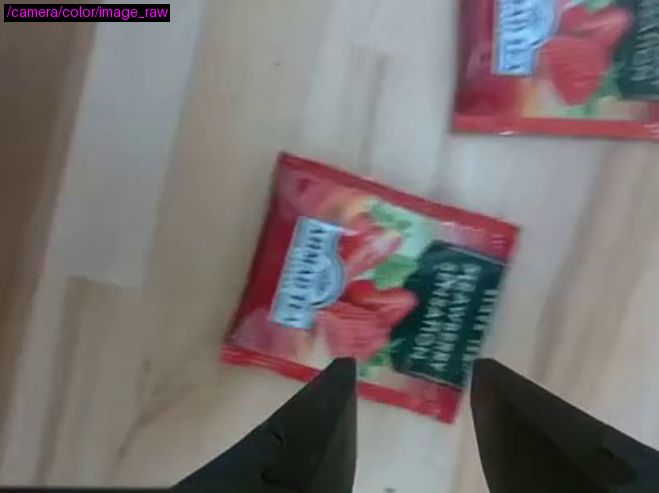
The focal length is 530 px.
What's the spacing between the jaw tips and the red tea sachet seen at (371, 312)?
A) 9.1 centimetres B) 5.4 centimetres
B) 5.4 centimetres
